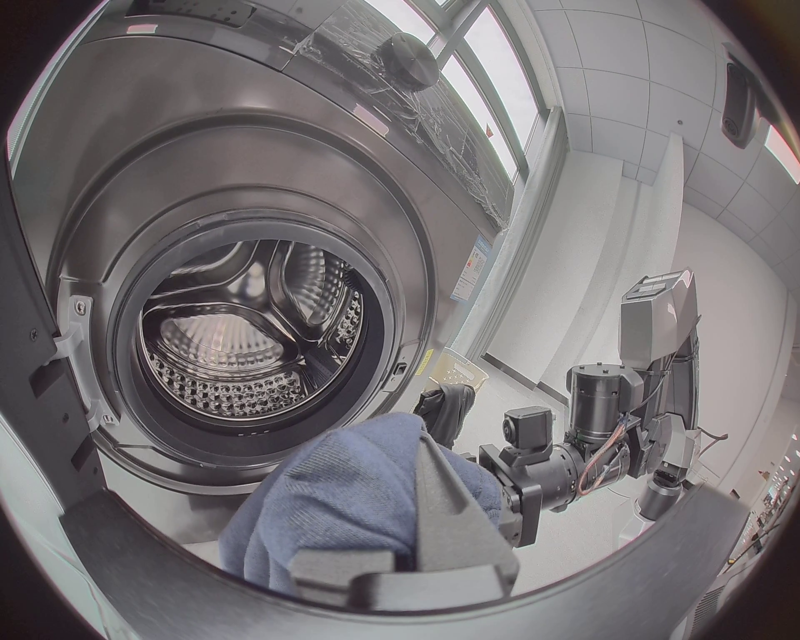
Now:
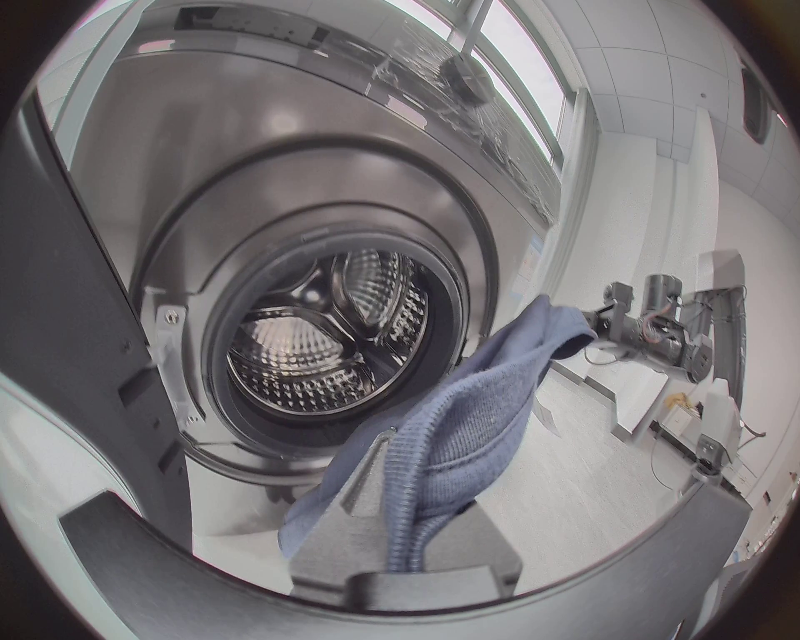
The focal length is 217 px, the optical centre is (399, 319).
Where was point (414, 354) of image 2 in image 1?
[347, 361]
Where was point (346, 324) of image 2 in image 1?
[287, 324]
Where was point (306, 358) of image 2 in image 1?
[244, 359]
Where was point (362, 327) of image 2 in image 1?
[304, 328]
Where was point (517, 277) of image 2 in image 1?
[459, 280]
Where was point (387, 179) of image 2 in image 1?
[305, 163]
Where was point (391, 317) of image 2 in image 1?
[336, 318]
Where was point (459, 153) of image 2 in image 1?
[391, 139]
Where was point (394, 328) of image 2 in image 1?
[338, 330]
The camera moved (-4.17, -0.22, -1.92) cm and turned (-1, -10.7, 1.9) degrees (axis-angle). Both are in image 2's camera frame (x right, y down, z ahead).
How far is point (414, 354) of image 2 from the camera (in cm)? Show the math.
In image 1: (347, 361)
Lens distortion: small
With the camera's turn undone = (347, 361) rotated by (1, 10.7, -1.9) degrees = (390, 357)
Parallax in x = 390 - 414 = -24 px
Pixels from centre = 390 - 399 = -9 px
Depth = (focal length * move right - pixels from centre * move ahead) / parallax = (217 * (-4.17) - (-9) * (-1.92)) / (-24) = (-904.89 - 17.28) / (-24) = -922.17 / (-24) = 38.4 cm
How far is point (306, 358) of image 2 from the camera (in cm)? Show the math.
In image 1: (244, 359)
Lens distortion: too large to triangulate
Depth: about 52.2 cm
